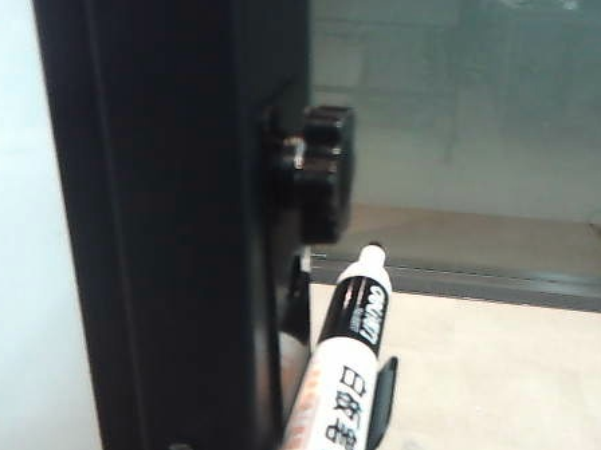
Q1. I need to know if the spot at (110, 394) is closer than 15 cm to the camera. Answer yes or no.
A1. yes

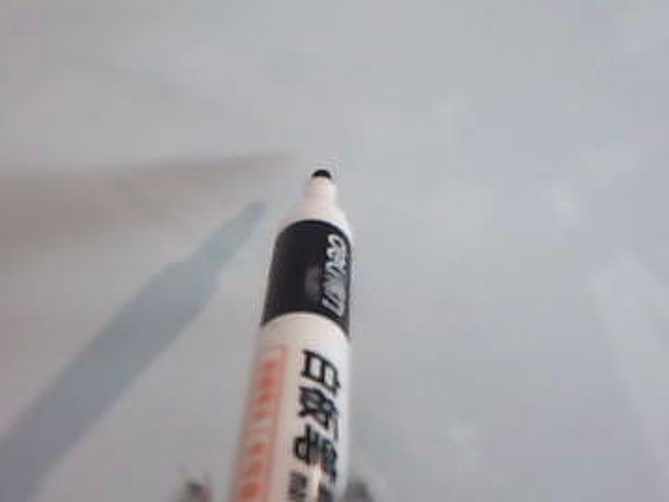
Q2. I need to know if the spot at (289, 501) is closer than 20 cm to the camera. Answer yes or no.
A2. yes

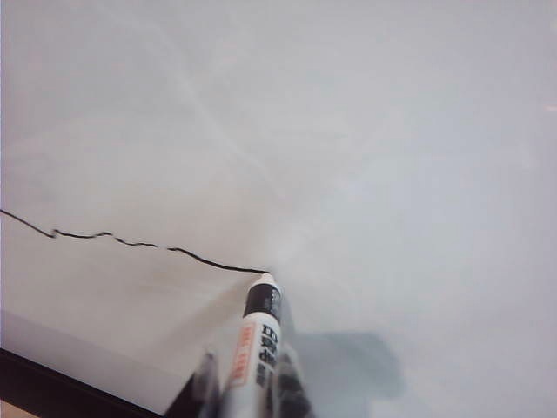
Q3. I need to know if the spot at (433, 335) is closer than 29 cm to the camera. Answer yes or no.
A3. yes

